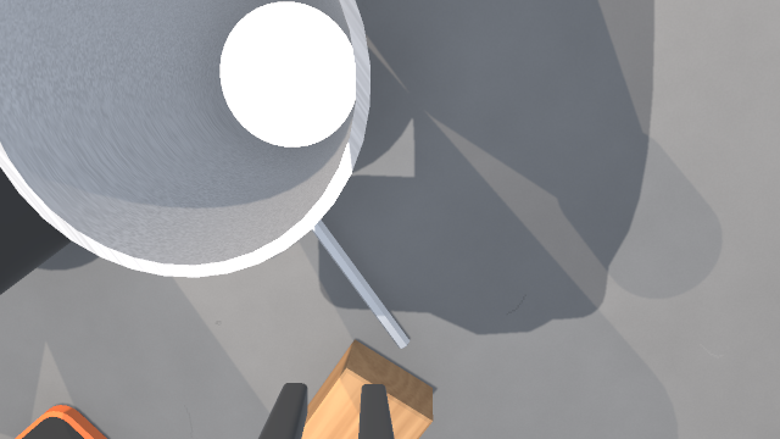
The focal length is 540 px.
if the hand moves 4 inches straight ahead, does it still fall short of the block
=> no
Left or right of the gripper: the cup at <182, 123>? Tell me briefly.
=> From what I can see, left.
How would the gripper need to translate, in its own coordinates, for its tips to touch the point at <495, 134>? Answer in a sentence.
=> Go 2.3 inches right, 2.3 inches up and 3.8 inches forward.
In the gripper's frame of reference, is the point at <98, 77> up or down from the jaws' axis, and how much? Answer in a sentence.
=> You need 3.1 inches up.
